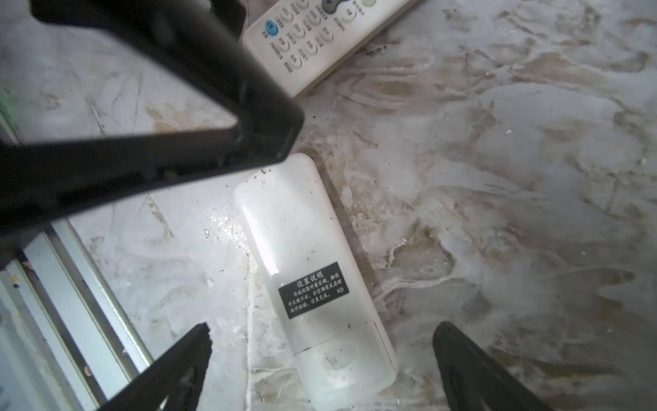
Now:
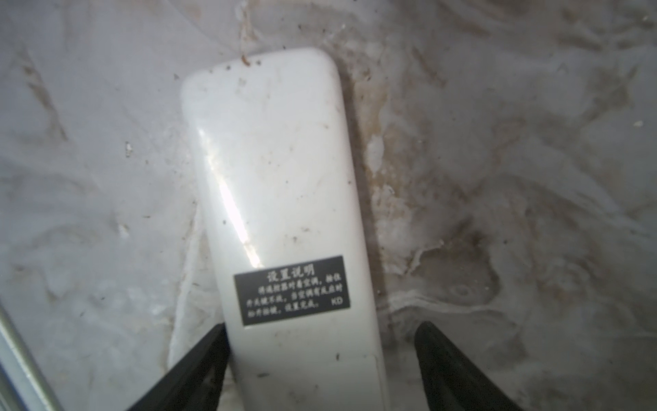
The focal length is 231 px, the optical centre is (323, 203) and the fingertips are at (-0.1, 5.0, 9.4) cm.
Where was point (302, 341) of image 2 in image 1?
[325, 321]
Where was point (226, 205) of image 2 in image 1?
[266, 249]
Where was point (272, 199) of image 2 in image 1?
[290, 239]
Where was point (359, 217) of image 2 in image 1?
[343, 236]
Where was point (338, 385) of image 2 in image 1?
[354, 345]
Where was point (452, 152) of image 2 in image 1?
[394, 182]
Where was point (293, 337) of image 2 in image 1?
[319, 319]
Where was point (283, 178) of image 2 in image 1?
[294, 226]
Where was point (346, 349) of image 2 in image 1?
[353, 320]
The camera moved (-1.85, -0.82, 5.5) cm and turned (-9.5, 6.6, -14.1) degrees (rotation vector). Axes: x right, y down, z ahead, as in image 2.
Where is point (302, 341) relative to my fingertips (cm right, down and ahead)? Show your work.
Same point in image 1: (325, 321)
Lens distortion: small
Corrected for the turn = (325, 321) rotated by (9.5, -6.6, 14.1) degrees = (276, 272)
Parallax in y = 272 - 341 = -69 px
Pixels from centre = 272 - 203 = 69 px
Depth = (focal length × move down - pixels from centre × move ahead) / parallax = (231 × (-0.82) - 69 × 5.5) / (-69) = (-189.42 - 379.5) / (-69) = -568.92 / (-69) = 8.2 cm
Right of the camera ≈ -0.7 cm
Down from the camera ≈ 4.6 cm
Offset = (right, down, depth) - fingertips = (-0.7, 4.6, 8.2) - (-0.1, 5.0, 9.4) = (-0.6, -0.4, -1.2) cm
Is that point where the fingertips would close? yes
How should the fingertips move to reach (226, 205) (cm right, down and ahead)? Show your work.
Same point in image 1: (266, 249)
Lens distortion: small, but non-square pixels can throw off triangulation
Depth by eye ≈ 7.6 cm
Right of the camera = (x - centre x) × depth / focal length = (226 - 323) × 7.6 / 231 = -3.2 cm
Down from the camera = (y - centre y) × depth / focal length = (205 - 203) × 7.6 / 231 = 0.1 cm
Offset = (right, down, depth) - fingertips = (-3.2, 0.1, 7.6) - (-0.1, 5.0, 9.4) = (-3.1, -4.9, -1.8) cm
Is that point where the fingertips would close? no
